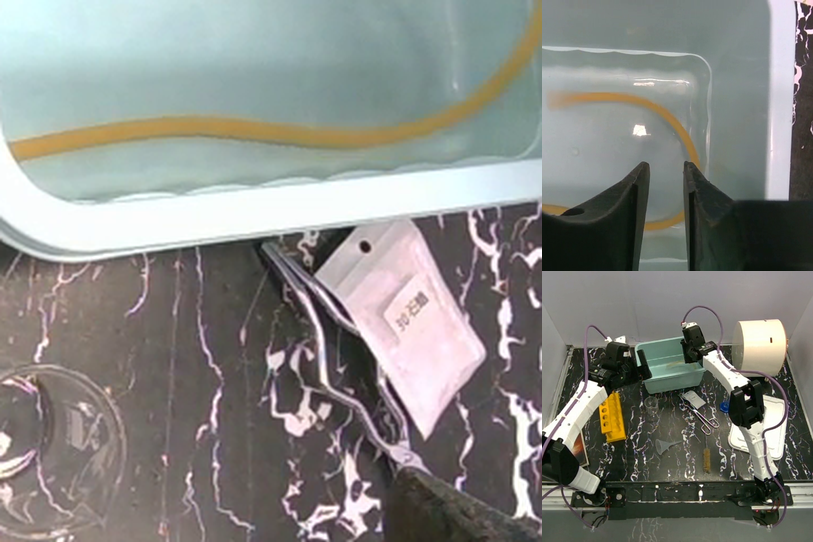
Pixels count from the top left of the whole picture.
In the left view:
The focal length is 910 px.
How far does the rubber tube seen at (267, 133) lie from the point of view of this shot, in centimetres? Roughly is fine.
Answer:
It's 40 cm away.
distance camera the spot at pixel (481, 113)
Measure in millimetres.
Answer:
I'd say 440 mm.
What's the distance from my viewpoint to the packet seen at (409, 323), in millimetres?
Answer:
420 mm from the camera.
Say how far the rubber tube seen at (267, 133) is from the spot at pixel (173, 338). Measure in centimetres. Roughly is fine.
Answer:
About 10 cm, straight-line.
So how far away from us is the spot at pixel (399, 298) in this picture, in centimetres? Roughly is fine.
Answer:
Its depth is about 42 cm.
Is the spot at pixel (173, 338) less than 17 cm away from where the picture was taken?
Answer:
No.
